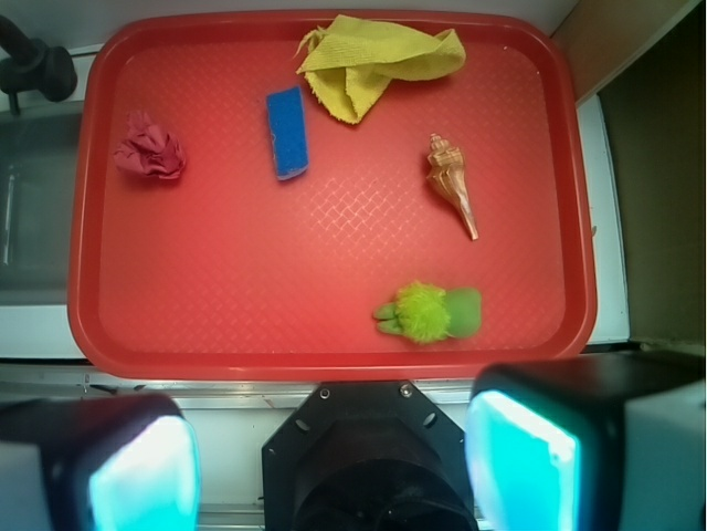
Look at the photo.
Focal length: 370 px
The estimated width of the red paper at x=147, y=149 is 4.6 cm.
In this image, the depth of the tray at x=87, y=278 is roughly 27.2 cm.
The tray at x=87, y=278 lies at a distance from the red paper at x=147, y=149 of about 10.9 cm.
